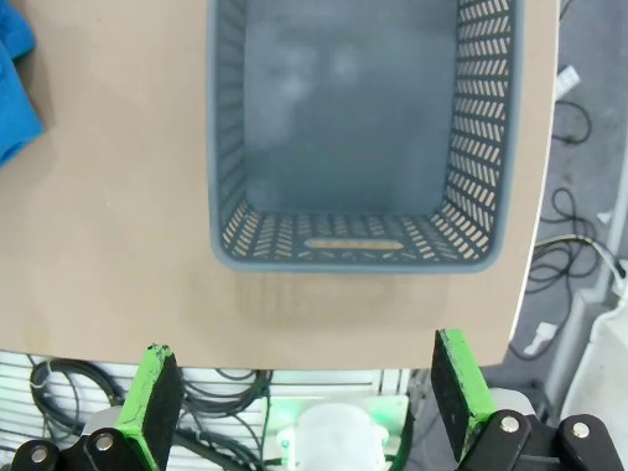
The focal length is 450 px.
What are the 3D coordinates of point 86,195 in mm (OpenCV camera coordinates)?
(-244, -44, 440)

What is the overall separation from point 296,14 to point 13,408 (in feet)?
2.833

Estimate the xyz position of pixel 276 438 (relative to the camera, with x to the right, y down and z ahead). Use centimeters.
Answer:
(-6.3, 33.7, 69.7)

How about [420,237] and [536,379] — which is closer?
[420,237]

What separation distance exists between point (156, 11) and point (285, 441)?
640 mm

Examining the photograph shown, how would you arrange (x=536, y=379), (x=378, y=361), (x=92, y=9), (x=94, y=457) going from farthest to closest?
(x=536, y=379) > (x=378, y=361) > (x=92, y=9) > (x=94, y=457)

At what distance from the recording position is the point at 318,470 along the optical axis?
0.582 metres

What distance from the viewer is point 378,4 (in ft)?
1.290

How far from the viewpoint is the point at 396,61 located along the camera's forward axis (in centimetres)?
40.9

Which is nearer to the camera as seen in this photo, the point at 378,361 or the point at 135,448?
the point at 135,448

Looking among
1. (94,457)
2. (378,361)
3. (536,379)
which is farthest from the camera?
(536,379)

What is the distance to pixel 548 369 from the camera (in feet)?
5.316

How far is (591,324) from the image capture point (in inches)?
60.21

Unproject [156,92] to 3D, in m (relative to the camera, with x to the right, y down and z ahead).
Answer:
(-0.156, -0.142, 0.413)

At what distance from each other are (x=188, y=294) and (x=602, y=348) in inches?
61.81

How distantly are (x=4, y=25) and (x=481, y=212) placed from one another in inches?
19.58

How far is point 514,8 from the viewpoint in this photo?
0.920 feet

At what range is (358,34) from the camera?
40.1cm

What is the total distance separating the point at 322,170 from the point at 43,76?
321 millimetres

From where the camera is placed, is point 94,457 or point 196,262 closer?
point 94,457

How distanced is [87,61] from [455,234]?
15.84 inches

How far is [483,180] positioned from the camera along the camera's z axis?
0.348 meters

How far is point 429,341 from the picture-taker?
0.487m
